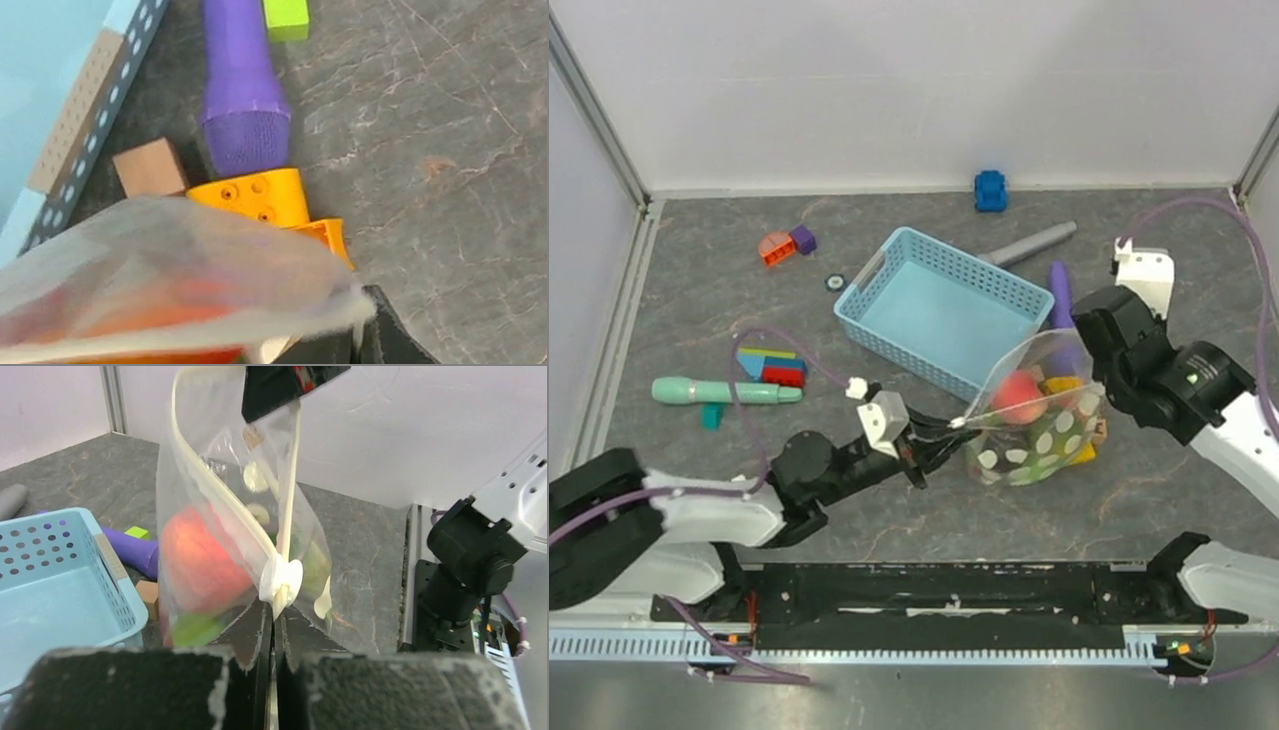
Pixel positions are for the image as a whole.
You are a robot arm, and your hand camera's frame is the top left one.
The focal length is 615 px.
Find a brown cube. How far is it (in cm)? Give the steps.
Pixel: (149, 169)
Edges: (121, 185), (177, 164)
Span in pixels = sqrt((177 - 121)^2 + (185 - 164)^2) = 60 px
Physical span: about 3.1 cm
Depth = focal length * physical span / span in pixels = 615 * 3.1 / 60 = 31.8 cm
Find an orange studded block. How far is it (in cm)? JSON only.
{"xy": [263, 194], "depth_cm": 32.4}
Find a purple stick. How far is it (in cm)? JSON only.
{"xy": [238, 27], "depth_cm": 33.0}
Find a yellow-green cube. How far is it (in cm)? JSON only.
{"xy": [287, 10], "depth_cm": 34.4}
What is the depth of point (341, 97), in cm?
37.2
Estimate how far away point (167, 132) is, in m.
0.357
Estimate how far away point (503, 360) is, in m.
0.373
